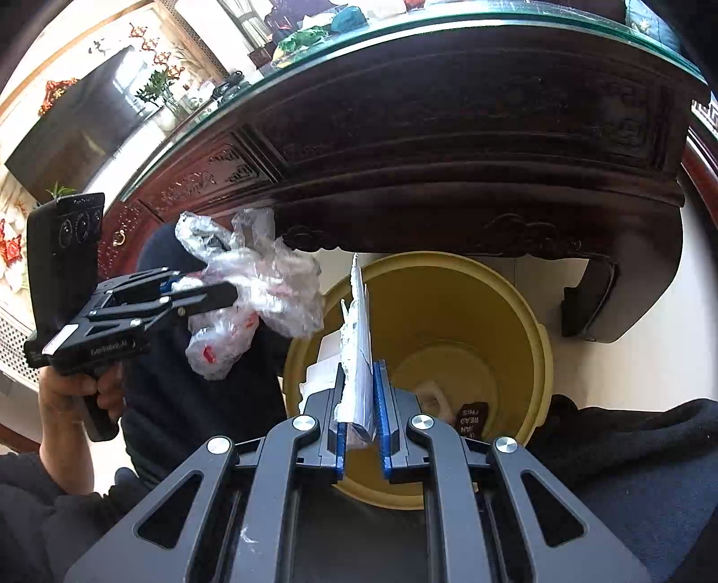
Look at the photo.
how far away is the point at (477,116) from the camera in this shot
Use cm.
roughly 17.3 centimeters
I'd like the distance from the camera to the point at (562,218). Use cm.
roughly 20.6 centimeters
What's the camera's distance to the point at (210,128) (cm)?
roughly 23.9 centimeters
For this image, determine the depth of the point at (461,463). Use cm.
roughly 6.0 centimeters
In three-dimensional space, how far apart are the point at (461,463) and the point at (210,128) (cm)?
roughly 36.1 centimeters
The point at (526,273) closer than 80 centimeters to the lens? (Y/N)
Y
